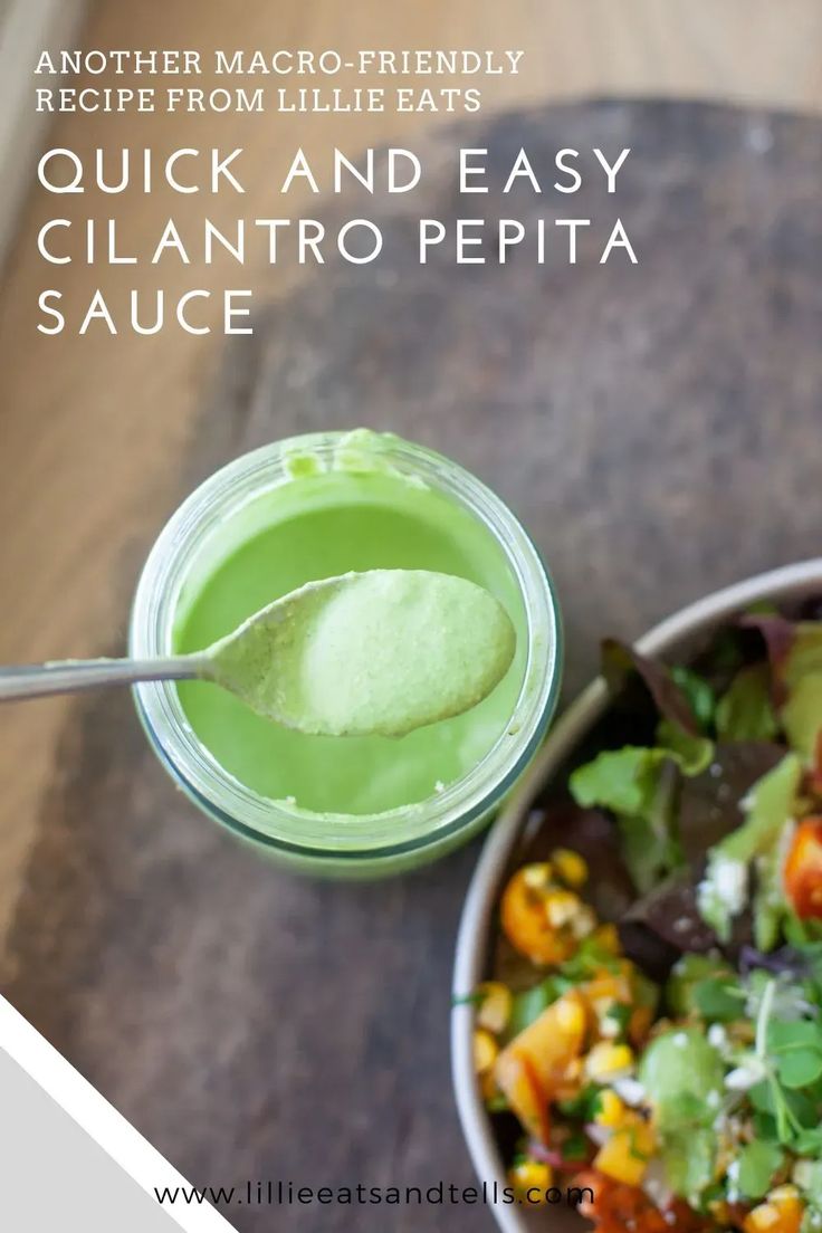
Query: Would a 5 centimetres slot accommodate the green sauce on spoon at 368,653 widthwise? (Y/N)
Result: Y
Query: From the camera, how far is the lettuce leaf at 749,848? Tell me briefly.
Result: Depth: 36.7 centimetres.
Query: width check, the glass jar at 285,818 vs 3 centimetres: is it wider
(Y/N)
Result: Y
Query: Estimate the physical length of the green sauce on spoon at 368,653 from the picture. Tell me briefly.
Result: Around 5.1 centimetres long.
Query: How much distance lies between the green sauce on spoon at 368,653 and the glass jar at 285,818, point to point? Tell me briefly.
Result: The distance is about 3.4 centimetres.
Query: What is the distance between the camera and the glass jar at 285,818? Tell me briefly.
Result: Around 33.9 centimetres.
